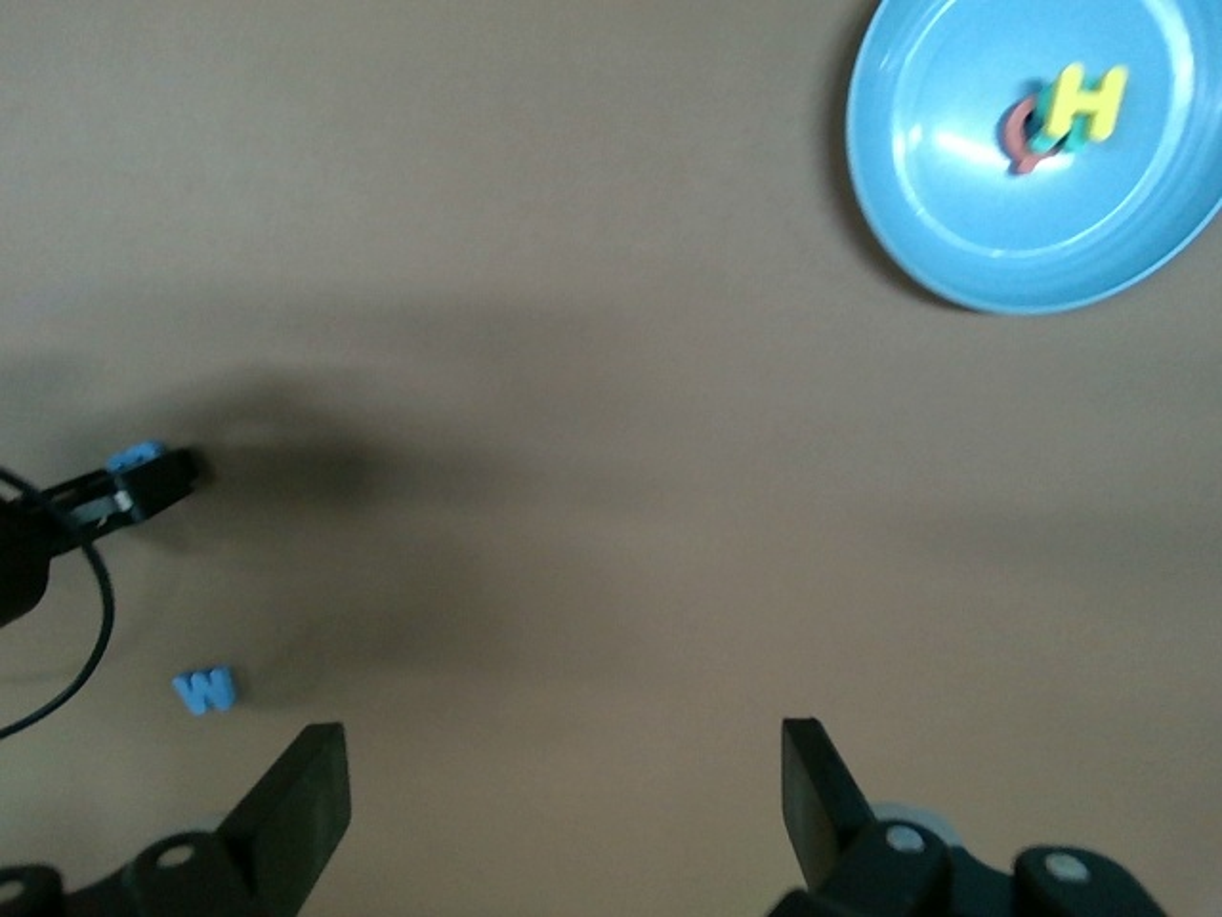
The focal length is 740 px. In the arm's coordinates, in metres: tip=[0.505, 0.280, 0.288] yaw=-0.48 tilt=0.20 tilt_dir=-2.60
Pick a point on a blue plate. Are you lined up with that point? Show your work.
Blue plate: at (1051, 239)
Going straight down, the gripper lands at: (642, 425)
Offset right in the image: about 0.217 m
Offset up in the image: about 0.105 m
Image right, in the arm's axes = (cos(yaw), sin(yaw)) = (cos(-0.48), sin(-0.48)) = (0.887, -0.462)
Image up, in the arm's axes = (-sin(yaw), cos(yaw)) = (0.462, 0.887)
Move = offset right * image right + offset up * image up = 0.217 * (0.887, -0.462) + 0.105 * (0.462, 0.887) = (0.241, -0.007) m
New position = tip + move = (0.505, 0.280) + (0.241, -0.007) = (0.746, 0.273) m
Length of the move = sqrt(0.241^2 + (-0.007)^2) = 0.241 m
Lined up (within 0.02 m)? 0.241 >= 0.02, so no
